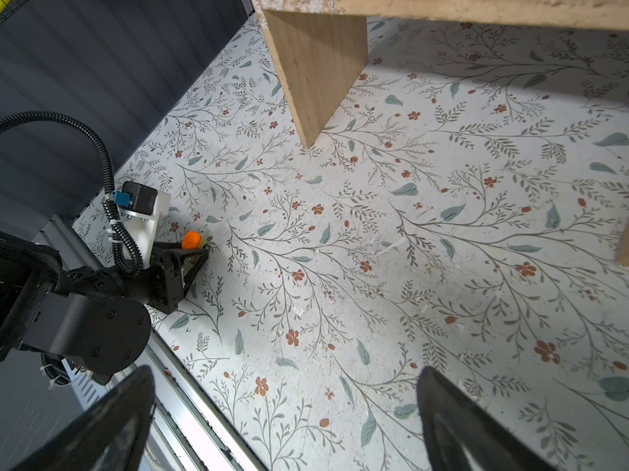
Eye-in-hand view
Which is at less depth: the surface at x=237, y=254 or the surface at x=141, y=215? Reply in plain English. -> the surface at x=141, y=215
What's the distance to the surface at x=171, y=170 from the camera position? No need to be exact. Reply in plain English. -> Maybe 20 inches.
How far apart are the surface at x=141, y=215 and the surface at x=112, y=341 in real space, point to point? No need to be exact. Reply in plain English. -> Around 5 inches.
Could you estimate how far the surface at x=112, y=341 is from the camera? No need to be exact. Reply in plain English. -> 8 inches or so.
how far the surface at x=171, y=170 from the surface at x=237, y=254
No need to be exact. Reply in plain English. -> That's roughly 10 inches.
